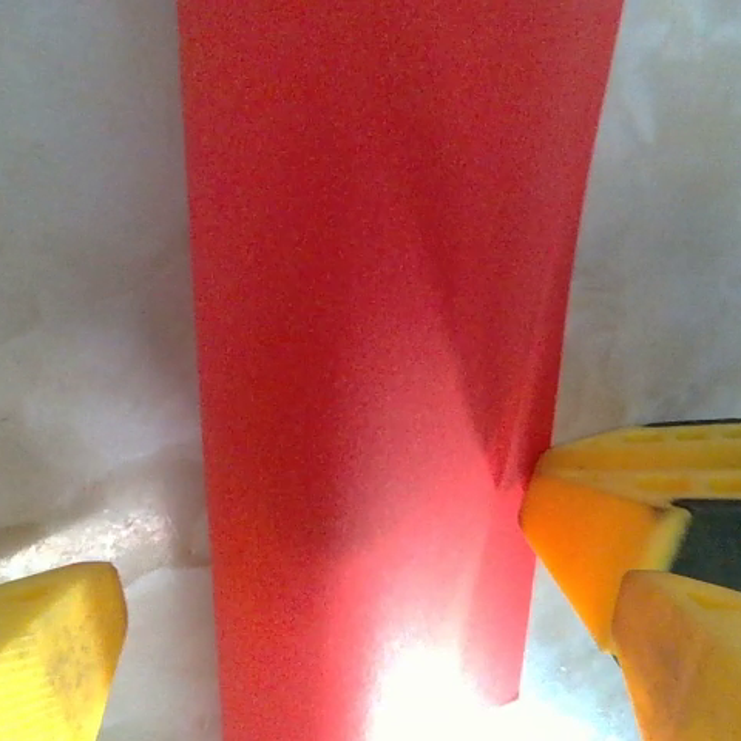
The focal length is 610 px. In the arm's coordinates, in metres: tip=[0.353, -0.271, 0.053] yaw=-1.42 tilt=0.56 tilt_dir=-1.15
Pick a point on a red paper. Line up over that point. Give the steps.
Red paper: at (391, 153)
Spot straight below the gripper: (278, 497)
Offset right in the image: about 0.025 m
Offset up in the image: about 0.066 m
Image right, in the arm's axes = (cos(yaw), sin(yaw)) = (cos(-1.42), sin(-1.42)) = (0.150, -0.989)
Image up, in the arm's axes = (-sin(yaw), cos(yaw)) = (0.989, 0.150)
Move = offset right * image right + offset up * image up = 0.025 * (0.150, -0.989) + 0.066 * (0.989, 0.150) = (0.069, -0.015) m
Target = tip + move = (0.353, -0.271) + (0.069, -0.015) = (0.422, -0.286) m
Distance to move = sqrt(0.069^2 + (-0.015)^2) = 0.071 m
Lined up already (within 0.02 m)? 0.071 >= 0.02, so no
